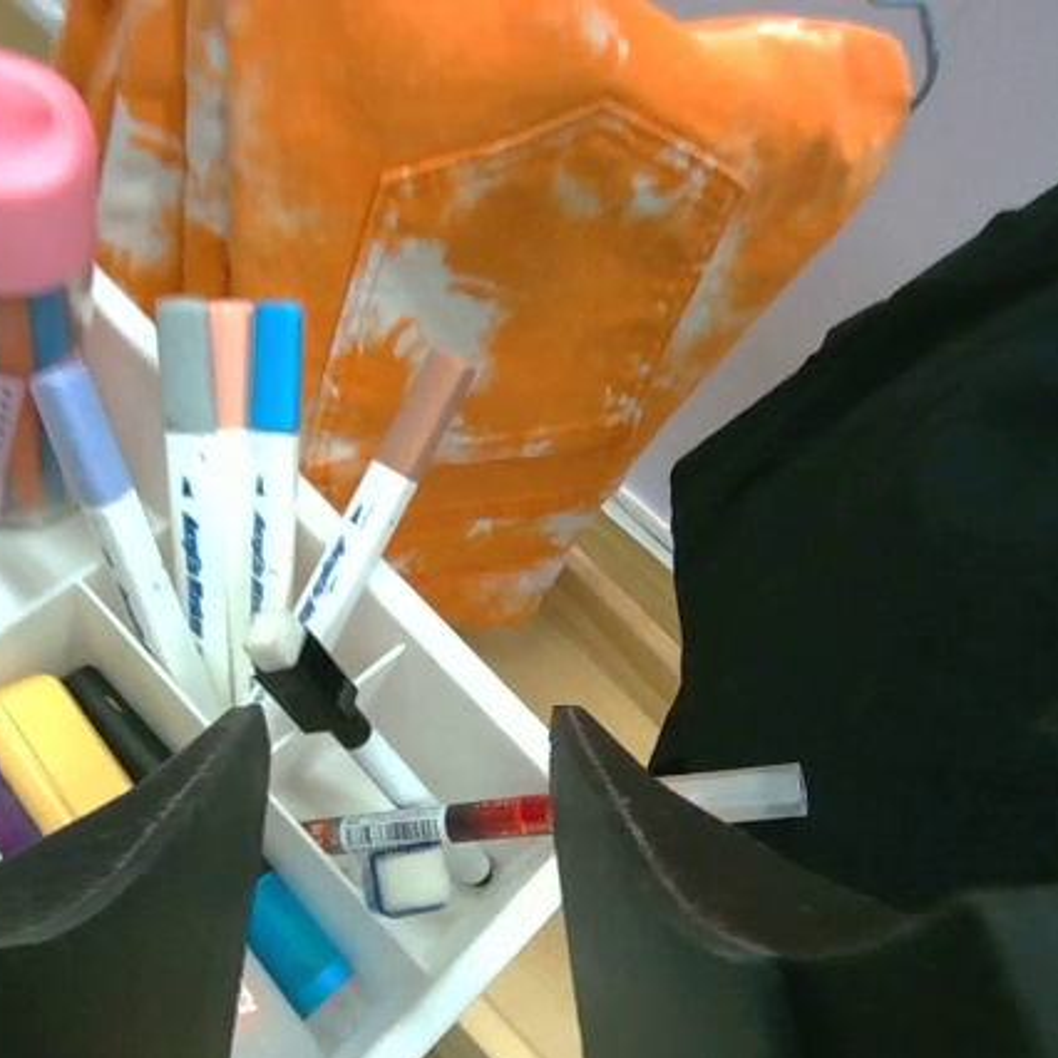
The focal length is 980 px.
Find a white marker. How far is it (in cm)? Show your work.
Location: (182, 316)
Endpoints: (182, 298), (207, 672)
Apparent size = sqrt((207 - 182)**2 + (672 - 298)**2) = 375 px
Physical size ~ 9.0 cm
Distance = focal length * physical size / apparent size = 980 * 9.0 / 375 = 23.5 cm
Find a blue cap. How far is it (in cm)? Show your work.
Location: (276, 324)
Endpoints: (276, 430), (280, 304)
Apparent size = sqrt((280 - 276)**2 + (430 - 304)**2) = 126 px
Physical size ~ 3.0 cm
Distance = focal length * physical size / apparent size = 980 * 3.0 / 126 = 23.3 cm
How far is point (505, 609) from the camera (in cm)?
52.0
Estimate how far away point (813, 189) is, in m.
0.337
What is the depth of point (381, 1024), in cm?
21.0
